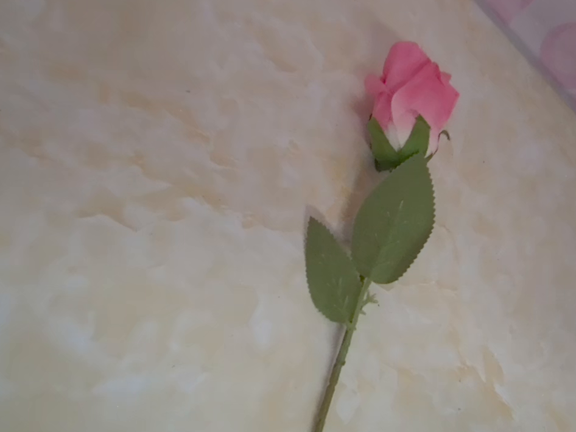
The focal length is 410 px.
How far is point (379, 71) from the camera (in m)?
0.275
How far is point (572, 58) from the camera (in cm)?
35.6
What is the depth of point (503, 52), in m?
0.328
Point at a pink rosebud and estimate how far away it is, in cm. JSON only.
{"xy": [413, 91], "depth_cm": 23.3}
